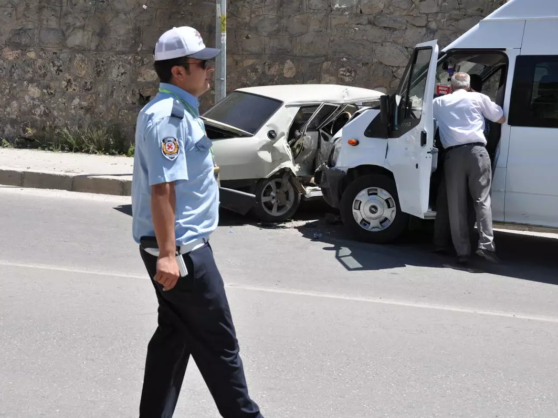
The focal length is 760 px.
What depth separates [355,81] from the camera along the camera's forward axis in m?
12.4

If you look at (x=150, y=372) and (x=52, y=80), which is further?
(x=52, y=80)

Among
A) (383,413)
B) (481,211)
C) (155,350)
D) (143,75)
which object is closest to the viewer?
(155,350)

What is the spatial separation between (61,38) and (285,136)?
20.5 feet

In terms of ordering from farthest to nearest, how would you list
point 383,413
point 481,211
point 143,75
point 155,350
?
point 143,75 → point 481,211 → point 383,413 → point 155,350

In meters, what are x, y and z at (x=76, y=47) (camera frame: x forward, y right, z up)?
(13.13, -3.52, 2.81)

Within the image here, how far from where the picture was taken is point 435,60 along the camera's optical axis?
7057 mm

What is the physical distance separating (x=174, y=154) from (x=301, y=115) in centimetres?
635

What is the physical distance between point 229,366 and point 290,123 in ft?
19.8

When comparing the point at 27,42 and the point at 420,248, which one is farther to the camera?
the point at 27,42

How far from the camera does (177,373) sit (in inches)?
128

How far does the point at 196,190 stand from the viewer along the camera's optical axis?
116 inches

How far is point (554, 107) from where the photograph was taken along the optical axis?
717cm

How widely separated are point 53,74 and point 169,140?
441 inches

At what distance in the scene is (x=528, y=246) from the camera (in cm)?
836

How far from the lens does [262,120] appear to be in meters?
8.85

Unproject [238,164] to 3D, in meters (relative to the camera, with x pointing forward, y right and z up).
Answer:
(8.50, -0.46, 0.50)

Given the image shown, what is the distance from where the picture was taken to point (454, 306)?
232 inches

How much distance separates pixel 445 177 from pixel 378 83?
5.31 meters

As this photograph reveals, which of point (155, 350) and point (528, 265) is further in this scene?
point (528, 265)

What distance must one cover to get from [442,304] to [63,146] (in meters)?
9.04

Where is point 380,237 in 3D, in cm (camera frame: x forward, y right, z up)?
(792, 106, -30)

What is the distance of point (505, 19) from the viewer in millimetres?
7289
